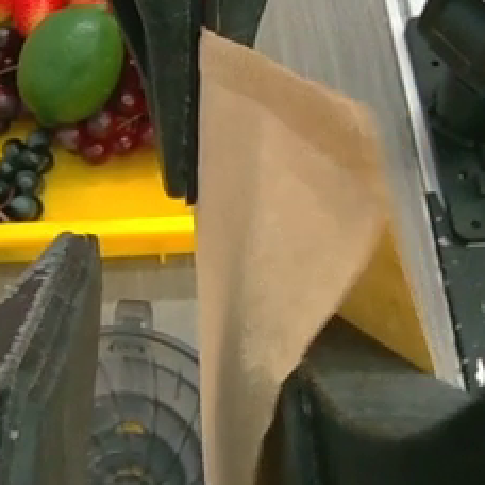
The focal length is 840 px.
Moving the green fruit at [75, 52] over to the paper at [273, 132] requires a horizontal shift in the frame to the right.
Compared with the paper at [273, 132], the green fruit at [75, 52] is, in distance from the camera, farther.
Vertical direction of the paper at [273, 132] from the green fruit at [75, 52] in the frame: down
